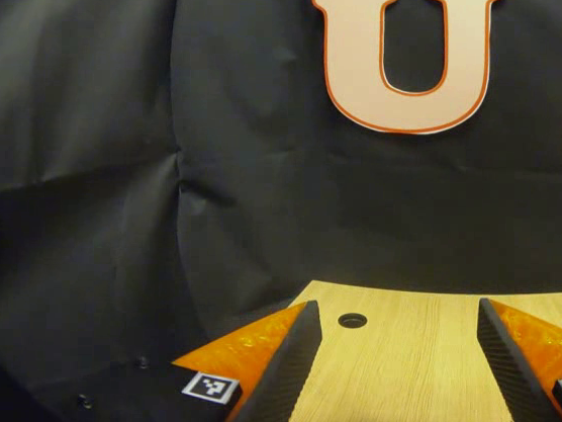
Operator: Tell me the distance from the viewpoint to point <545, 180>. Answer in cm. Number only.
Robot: 40
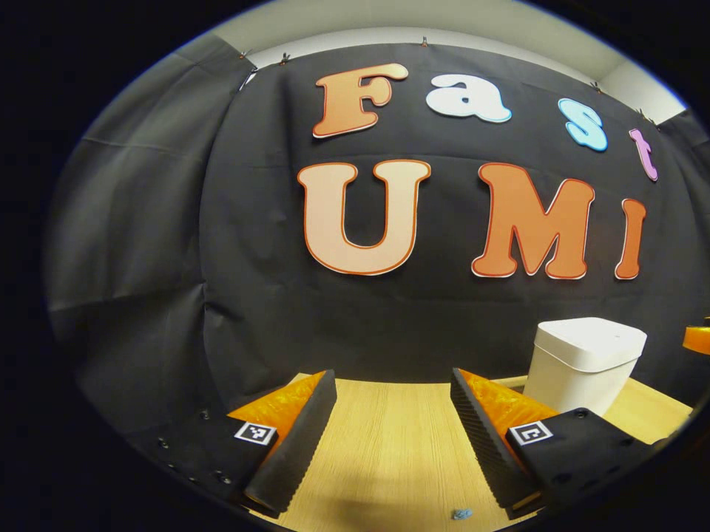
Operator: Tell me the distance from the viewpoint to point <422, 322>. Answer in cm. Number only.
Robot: 55
